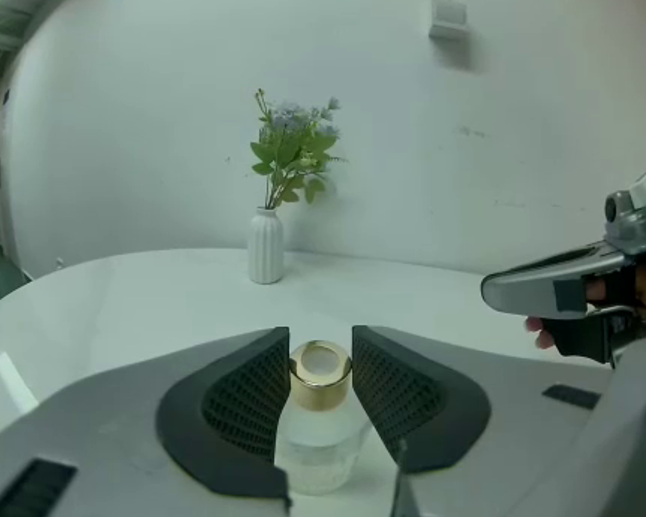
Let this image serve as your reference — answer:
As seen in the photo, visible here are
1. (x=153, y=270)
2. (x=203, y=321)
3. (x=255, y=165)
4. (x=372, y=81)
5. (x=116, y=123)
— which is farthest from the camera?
(x=116, y=123)

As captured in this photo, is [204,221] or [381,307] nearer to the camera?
[381,307]

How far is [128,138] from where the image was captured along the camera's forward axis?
0.53m

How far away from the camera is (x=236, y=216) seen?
1.780 ft

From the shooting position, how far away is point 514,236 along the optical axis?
1.471ft

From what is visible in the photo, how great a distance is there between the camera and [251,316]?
284 millimetres

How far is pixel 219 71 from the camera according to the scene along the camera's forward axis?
0.42 metres

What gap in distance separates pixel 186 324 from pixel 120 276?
19.3cm

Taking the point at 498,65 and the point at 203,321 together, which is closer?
the point at 203,321

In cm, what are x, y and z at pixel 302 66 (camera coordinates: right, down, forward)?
(-4.6, -43.0, 39.7)

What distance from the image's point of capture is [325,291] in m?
0.36

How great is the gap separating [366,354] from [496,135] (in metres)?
0.56

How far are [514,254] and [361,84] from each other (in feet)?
1.76

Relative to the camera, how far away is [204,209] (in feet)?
1.81

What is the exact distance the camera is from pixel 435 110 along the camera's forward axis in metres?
0.39

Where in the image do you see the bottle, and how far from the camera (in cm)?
[320,429], 16.4 cm

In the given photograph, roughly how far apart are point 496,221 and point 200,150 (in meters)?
0.75

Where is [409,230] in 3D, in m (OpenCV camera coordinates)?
(0.193, -0.060, 0.483)
